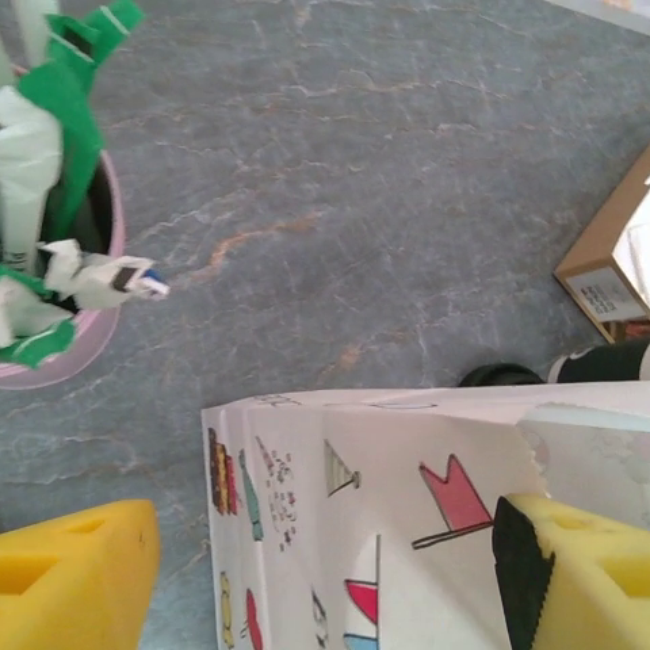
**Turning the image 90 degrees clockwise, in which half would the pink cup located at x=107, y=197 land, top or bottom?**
top

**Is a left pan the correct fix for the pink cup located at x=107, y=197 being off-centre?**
yes

